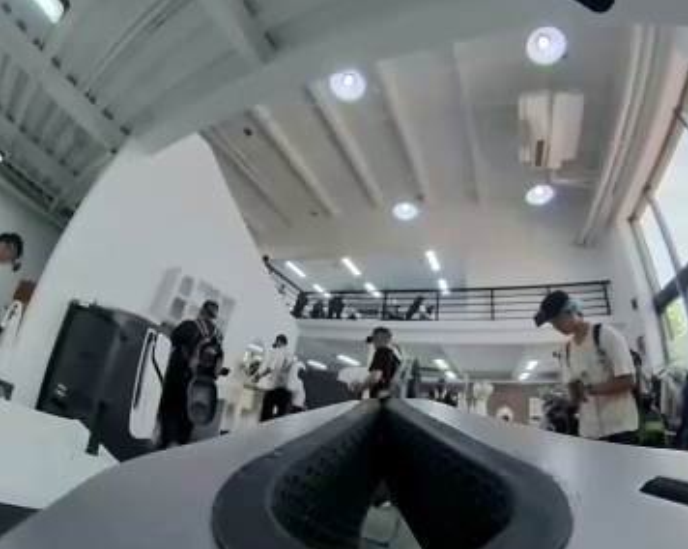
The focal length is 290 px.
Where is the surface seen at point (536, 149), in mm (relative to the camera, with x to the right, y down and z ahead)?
(3004, -1959, 3784)

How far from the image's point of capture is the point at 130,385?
5.502 feet

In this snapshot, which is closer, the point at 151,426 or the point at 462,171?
the point at 151,426

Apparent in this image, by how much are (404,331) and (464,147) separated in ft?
13.634

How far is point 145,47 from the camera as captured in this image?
1.508 m

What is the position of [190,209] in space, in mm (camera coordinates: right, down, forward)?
(-1858, -759, 3292)

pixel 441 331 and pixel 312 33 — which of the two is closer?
pixel 312 33

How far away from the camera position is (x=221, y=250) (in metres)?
3.842

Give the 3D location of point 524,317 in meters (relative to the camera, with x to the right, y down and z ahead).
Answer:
(3.689, 0.938, 5.330)

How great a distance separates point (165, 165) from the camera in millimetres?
2768

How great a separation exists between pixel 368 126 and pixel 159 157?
13.845 feet

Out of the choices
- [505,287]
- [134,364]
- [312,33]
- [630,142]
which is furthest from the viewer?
[505,287]

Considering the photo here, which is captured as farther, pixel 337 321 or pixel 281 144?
pixel 337 321

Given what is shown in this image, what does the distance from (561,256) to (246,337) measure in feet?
21.274

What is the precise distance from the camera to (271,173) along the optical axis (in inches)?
271.24

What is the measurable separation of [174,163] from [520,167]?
624.6 centimetres

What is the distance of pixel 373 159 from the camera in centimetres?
636.8

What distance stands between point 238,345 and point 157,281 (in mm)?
1519

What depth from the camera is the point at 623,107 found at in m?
2.750

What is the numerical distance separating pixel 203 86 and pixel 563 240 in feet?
23.234

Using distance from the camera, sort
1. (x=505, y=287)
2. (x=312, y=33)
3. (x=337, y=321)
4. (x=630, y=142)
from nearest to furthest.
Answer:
(x=312, y=33), (x=630, y=142), (x=505, y=287), (x=337, y=321)

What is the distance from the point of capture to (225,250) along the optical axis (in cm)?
391.8

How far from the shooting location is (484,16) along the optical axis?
0.931 m
